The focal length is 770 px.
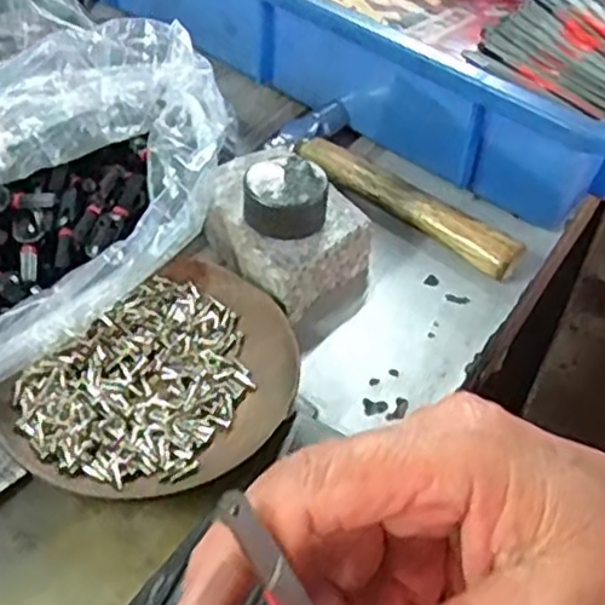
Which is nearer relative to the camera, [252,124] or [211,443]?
[211,443]

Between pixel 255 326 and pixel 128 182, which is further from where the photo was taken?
pixel 128 182

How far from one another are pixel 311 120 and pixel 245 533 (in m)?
0.314

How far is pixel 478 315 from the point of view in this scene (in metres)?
0.363

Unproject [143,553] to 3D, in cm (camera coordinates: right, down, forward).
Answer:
(-5.3, 8.3, 27.2)

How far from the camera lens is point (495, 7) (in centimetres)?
59.5

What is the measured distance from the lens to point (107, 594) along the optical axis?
0.263m

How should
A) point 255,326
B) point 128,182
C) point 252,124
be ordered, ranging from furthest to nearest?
point 252,124 > point 128,182 > point 255,326

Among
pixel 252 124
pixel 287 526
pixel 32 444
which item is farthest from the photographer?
pixel 252 124

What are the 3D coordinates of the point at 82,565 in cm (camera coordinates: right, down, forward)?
(-7.2, 8.5, 26.8)

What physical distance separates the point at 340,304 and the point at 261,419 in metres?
0.086

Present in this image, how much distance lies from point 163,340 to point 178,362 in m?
0.012

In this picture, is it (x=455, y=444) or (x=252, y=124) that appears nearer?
(x=455, y=444)

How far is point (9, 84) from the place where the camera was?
1.108ft

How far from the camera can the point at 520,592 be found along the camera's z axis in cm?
17.6

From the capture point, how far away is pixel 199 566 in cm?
17.2

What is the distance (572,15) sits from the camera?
19.98 inches

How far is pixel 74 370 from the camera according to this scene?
0.998 ft

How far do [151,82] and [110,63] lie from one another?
22mm

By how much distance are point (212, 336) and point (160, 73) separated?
147mm

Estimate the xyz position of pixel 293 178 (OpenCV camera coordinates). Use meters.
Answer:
(-0.004, -0.056, 0.344)

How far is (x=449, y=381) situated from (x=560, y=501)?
0.514 feet

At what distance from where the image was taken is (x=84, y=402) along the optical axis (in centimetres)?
29.6
